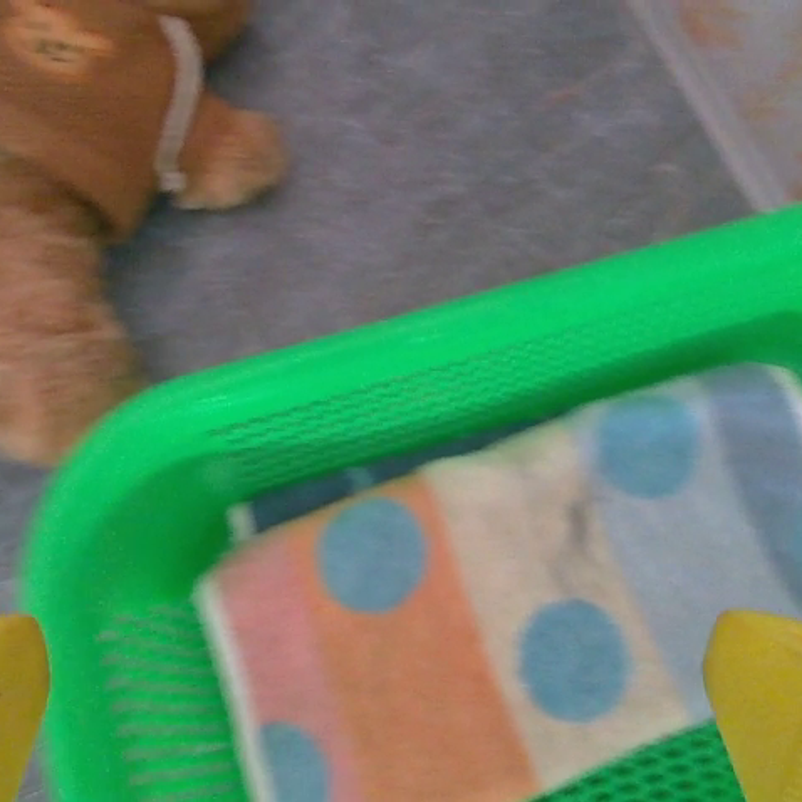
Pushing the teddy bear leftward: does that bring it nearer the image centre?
No.
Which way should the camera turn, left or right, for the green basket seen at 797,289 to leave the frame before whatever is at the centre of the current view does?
Left.
